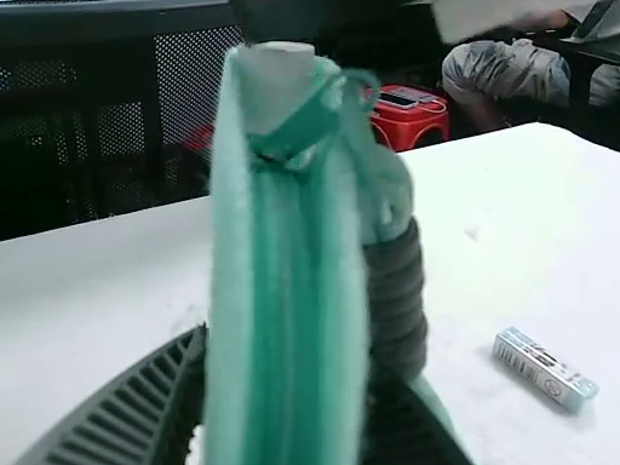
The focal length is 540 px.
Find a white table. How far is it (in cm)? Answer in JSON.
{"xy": [0, 328], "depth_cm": 37.8}
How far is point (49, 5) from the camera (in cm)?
41.8
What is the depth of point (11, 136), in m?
0.512
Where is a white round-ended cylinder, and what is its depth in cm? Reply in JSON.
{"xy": [276, 62], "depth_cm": 11.6}
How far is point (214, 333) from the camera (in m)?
0.101
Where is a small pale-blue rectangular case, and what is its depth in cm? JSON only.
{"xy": [543, 367], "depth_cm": 34.0}
